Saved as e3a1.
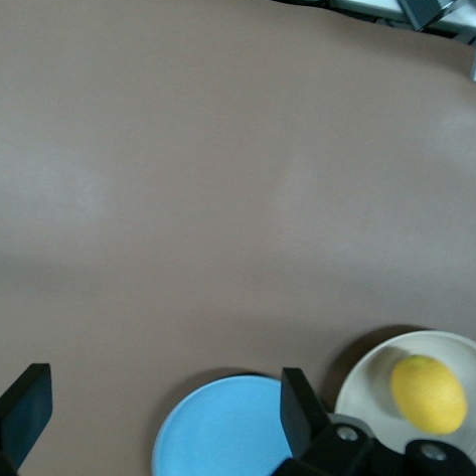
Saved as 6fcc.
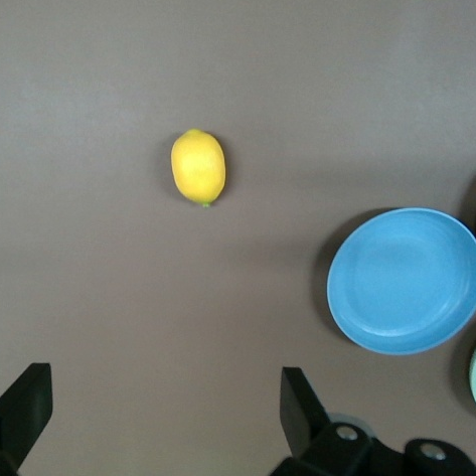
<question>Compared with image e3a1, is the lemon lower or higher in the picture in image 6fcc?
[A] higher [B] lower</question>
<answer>A</answer>
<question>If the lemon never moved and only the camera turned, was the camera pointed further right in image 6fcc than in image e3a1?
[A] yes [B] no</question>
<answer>A</answer>
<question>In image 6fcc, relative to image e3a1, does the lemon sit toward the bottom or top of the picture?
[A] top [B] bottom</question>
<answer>A</answer>
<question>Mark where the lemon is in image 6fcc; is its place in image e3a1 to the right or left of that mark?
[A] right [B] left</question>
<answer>A</answer>
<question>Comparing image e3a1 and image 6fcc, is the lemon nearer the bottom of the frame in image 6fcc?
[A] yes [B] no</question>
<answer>B</answer>
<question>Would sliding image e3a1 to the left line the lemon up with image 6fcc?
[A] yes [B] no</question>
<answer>A</answer>
